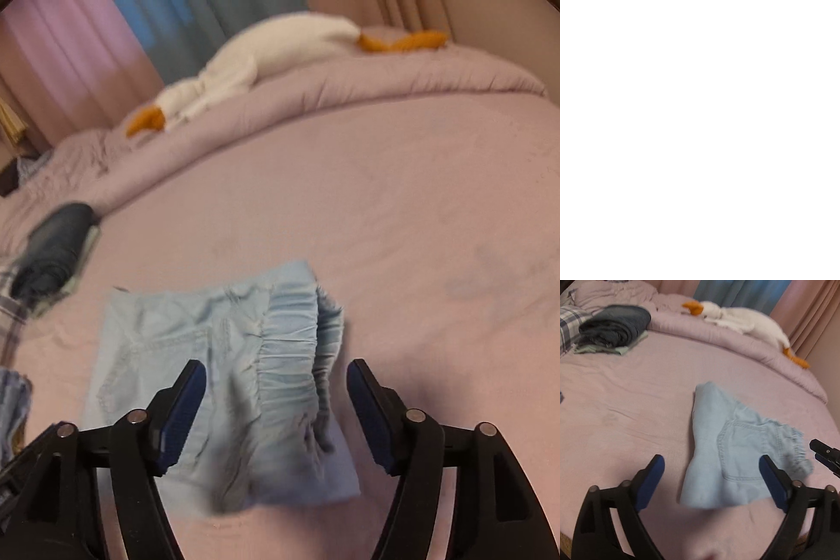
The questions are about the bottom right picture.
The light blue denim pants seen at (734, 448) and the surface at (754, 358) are 52 cm apart.
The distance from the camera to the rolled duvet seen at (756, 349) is 53 cm.
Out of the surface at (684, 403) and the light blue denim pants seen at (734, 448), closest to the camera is the light blue denim pants seen at (734, 448).
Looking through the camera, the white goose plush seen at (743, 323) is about 58 cm away.
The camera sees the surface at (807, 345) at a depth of 103 cm.
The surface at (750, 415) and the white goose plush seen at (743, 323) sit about 65 cm from each other.
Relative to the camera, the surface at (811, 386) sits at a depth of 61 cm.
